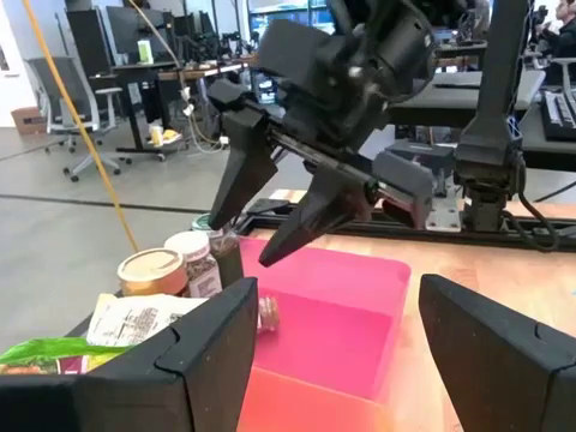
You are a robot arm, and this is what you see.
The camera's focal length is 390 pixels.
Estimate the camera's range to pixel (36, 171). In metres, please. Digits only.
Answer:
4.270
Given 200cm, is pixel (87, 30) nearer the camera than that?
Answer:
Nope
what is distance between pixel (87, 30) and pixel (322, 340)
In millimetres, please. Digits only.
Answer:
3943
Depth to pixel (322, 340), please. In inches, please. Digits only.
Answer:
16.1
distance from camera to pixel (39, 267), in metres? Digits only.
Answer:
2.341
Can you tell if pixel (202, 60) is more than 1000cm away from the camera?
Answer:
Nope
